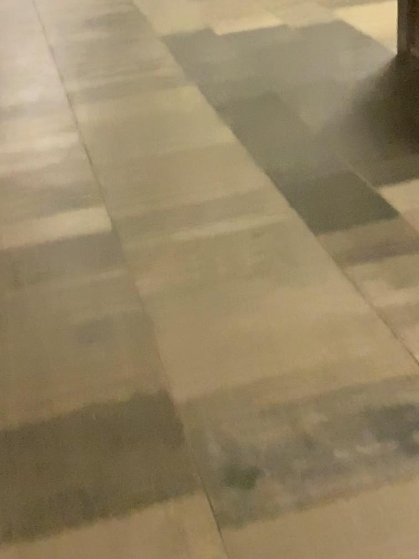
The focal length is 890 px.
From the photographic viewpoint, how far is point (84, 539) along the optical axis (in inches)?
72.6

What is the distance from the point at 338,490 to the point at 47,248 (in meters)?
1.38

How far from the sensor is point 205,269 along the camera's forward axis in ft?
8.74

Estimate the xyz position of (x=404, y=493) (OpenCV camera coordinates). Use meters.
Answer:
(0.40, 0.43, 1.87)

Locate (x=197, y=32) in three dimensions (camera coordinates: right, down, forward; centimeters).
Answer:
(-7, -133, 471)

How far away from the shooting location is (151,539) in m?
1.83

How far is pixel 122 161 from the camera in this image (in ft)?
11.2

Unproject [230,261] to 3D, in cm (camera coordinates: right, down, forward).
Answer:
(6, -6, 270)

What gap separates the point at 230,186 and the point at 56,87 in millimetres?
1431

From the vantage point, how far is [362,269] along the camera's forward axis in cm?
262

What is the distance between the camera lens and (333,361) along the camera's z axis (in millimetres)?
2263

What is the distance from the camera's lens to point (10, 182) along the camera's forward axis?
337 cm

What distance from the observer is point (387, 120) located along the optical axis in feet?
11.7

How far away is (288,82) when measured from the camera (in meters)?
3.99

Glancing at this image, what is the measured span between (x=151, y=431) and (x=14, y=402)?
1.20ft
